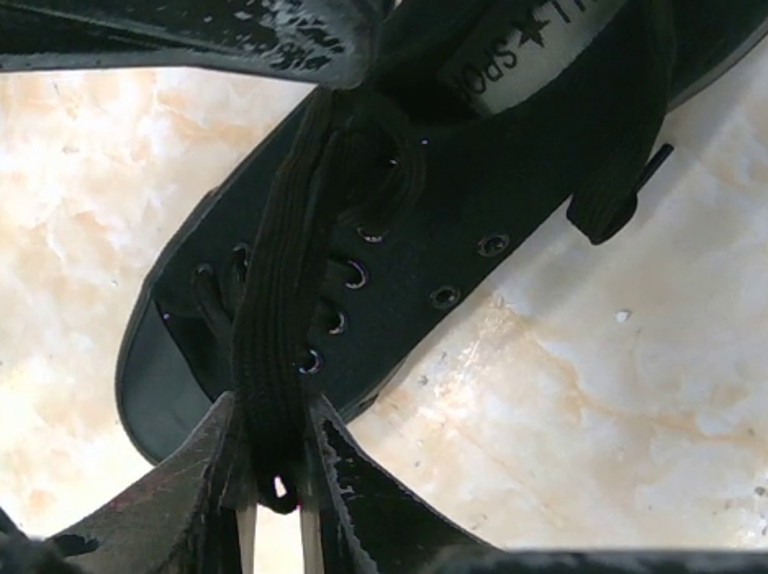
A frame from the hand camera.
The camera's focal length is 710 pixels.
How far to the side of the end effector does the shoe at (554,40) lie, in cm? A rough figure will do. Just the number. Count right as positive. 7
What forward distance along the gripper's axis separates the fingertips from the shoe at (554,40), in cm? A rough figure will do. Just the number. 7
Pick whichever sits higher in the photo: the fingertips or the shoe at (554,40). the shoe at (554,40)
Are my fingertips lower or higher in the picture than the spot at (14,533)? higher
